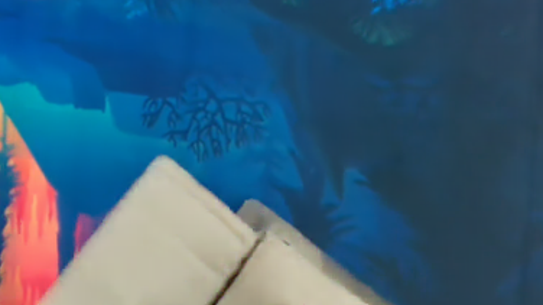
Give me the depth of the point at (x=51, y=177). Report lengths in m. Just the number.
0.395
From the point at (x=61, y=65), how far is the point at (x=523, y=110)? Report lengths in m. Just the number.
0.292
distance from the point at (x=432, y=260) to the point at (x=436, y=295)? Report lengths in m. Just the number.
0.022
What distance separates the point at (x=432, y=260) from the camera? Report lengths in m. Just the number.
0.428
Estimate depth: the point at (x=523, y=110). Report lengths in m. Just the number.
0.431
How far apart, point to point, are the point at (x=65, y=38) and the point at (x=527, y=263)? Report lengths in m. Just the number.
0.325
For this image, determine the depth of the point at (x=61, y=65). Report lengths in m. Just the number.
0.394
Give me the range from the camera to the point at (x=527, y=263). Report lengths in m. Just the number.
0.436
